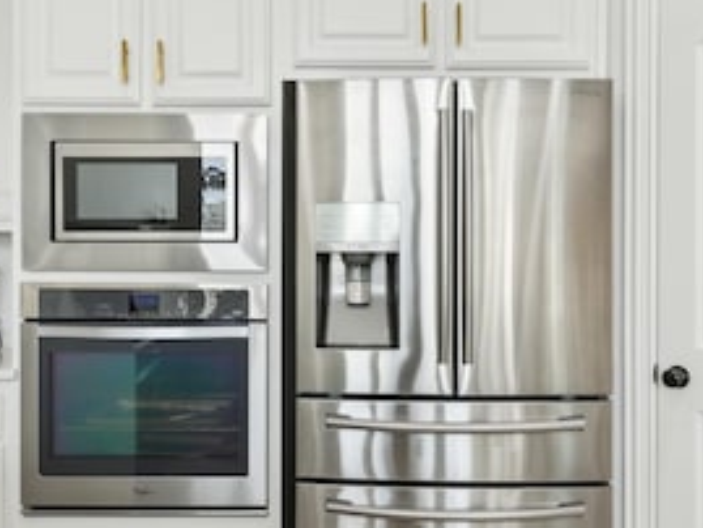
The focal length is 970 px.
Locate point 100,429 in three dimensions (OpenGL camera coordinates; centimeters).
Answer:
(-76, -50, -292)

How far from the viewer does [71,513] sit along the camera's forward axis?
115 inches

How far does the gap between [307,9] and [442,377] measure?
3.90ft

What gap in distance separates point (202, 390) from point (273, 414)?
225 mm

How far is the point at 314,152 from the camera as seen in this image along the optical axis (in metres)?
2.75

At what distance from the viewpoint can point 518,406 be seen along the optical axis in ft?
8.98

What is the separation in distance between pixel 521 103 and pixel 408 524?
3.98ft

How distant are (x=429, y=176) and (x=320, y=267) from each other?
1.32 feet

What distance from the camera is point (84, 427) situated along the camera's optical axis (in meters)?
2.92

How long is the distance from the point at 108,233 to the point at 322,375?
79 cm

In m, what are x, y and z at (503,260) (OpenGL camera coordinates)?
(0.42, 0.01, -2.73)

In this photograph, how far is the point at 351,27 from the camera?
296 cm

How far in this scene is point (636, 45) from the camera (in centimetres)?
285

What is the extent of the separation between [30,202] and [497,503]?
1.64m

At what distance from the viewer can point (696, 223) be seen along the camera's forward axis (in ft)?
8.93

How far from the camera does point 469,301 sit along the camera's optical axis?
2727 mm

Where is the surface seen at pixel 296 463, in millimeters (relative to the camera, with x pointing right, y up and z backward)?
(-158, -571, -2775)

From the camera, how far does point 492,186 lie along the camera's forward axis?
8.94ft
